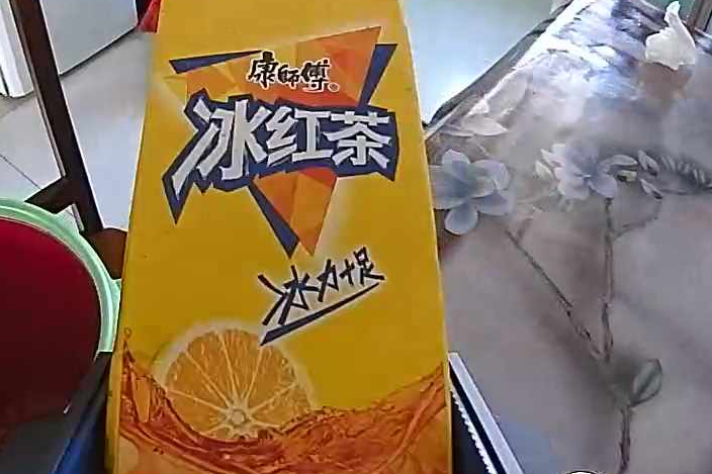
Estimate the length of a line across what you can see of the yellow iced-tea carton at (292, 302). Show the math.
Physical span ≈ 5.4 cm
Opposite edges: (121, 301), (441, 303)
Span in the image = √((441 − 121)² + (303 − 301)²) = 320 px
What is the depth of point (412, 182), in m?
0.113
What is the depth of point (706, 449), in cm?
23.3
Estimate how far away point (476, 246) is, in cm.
31.9
